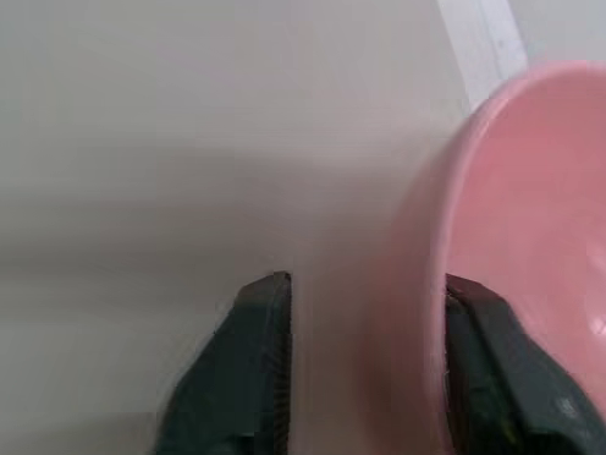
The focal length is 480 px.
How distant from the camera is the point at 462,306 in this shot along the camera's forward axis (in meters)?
0.074

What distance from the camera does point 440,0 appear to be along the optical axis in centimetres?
19.4

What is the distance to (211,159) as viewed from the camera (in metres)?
0.121

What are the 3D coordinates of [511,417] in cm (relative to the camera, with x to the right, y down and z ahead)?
(2.6, 2.4, 6.0)

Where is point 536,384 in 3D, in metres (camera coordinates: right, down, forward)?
(0.030, 0.020, 0.061)

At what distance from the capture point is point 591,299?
0.481 ft

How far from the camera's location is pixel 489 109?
3.64 inches

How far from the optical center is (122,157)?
110mm

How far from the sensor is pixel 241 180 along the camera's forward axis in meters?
0.122

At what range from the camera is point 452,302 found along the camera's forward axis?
0.247 feet

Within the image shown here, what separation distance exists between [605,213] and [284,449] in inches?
4.89

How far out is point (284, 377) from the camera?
0.076 metres

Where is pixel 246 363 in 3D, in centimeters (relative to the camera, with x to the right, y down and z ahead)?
(-0.8, 1.9, 6.7)

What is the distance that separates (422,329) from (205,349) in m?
0.034

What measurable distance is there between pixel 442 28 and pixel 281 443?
173mm
